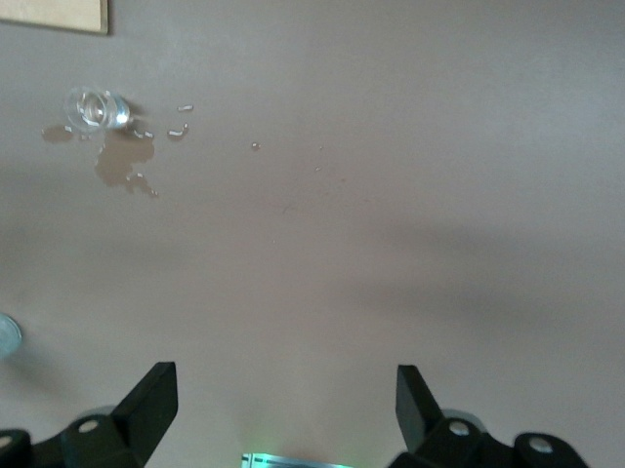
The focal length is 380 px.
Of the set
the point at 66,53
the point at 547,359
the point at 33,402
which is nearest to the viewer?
the point at 66,53

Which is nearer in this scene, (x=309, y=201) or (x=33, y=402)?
(x=309, y=201)

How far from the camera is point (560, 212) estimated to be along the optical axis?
20.32 inches

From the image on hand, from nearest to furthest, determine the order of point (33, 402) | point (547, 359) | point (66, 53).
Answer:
point (66, 53)
point (547, 359)
point (33, 402)

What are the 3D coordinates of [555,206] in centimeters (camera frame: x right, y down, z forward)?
(32.9, -4.0, 51.4)

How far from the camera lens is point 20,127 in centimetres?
50.4

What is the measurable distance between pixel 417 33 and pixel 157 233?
436 millimetres

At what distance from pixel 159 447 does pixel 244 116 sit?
1.876ft

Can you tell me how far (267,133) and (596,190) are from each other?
1.476ft

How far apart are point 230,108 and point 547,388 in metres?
0.637

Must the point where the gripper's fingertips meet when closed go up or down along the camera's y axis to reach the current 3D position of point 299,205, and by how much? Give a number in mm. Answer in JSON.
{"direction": "up", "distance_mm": 102}

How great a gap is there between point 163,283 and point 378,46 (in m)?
0.442

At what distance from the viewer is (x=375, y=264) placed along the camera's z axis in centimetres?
54.4

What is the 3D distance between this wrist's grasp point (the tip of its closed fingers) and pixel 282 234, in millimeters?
378

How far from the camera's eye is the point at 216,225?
0.534m

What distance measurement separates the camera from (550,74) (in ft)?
1.537

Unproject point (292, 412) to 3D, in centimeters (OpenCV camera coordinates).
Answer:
(-3.7, 29.2, 61.9)

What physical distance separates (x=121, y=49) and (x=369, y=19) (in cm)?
31.3

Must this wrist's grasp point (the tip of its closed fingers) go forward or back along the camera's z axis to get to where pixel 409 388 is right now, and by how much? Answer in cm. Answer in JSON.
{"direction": "back", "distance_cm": 3.4}

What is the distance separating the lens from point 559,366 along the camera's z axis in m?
0.582

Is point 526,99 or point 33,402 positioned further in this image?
point 33,402

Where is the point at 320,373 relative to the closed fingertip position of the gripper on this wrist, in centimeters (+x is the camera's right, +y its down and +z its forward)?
(2.0, 15.9, 43.3)

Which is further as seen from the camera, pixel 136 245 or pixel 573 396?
pixel 573 396

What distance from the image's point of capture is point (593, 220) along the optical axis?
20.39 inches

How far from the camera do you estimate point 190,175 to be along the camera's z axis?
515 millimetres

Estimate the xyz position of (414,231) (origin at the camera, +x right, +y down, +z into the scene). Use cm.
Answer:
(13.9, -0.6, 52.9)

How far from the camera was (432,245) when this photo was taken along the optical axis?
53.4cm
